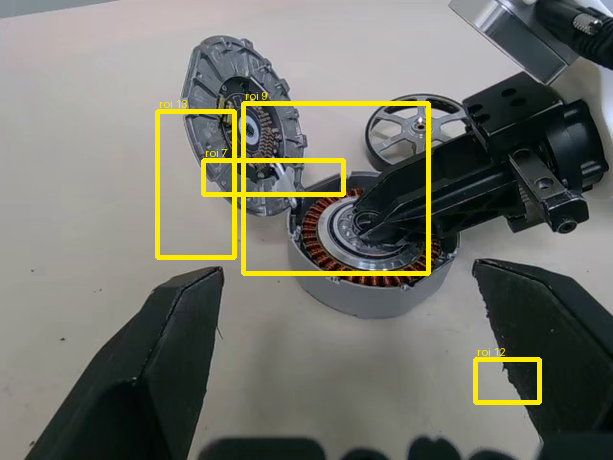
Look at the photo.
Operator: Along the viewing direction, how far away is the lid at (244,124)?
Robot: Approx. 0.175 m.
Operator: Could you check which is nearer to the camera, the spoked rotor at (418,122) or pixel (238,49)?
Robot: Pixel (238,49).
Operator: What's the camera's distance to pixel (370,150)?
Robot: Approx. 0.254 m.
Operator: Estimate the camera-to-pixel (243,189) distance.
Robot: Approx. 0.164 m.
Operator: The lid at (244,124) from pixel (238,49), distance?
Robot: Approx. 0.034 m.
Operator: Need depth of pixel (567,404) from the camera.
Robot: Approx. 0.069 m.
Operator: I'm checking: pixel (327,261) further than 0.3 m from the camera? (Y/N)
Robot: N.
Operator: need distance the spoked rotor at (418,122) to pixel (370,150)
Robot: Approx. 0.036 m.
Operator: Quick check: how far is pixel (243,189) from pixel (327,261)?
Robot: Approx. 0.052 m.
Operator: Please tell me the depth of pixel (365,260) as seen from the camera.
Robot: Approx. 0.180 m.
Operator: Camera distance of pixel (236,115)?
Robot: Approx. 0.171 m.
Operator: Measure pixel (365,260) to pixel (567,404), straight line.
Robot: Approx. 0.115 m.
